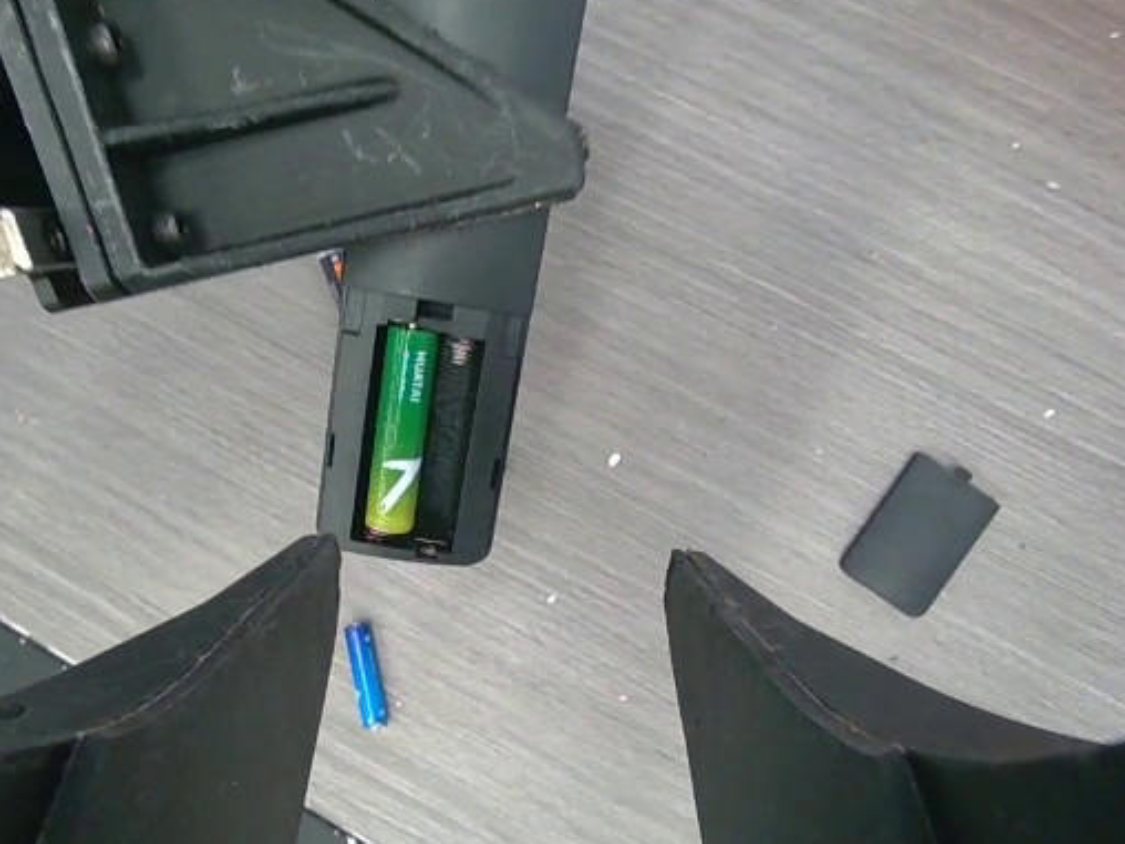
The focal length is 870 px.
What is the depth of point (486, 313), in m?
0.169
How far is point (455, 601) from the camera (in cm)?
35.7
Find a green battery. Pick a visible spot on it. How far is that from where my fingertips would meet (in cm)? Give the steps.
Where the fingertips would meet: at (498, 567), depth ≈ 14.9 cm
Green battery: at (410, 351), depth ≈ 17.1 cm
Ahead = object depth - fingertip depth = 17.1 - 14.9 = 2.2 cm
Right of the fingertips ≈ -1.8 cm
Down from the fingertips ≈ -4.0 cm
Distance = √(ahead² + right² + down²) = √(2.2² + (-1.8)² + (-4.0)²) = 4.9 cm
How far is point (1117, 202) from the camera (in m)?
0.339
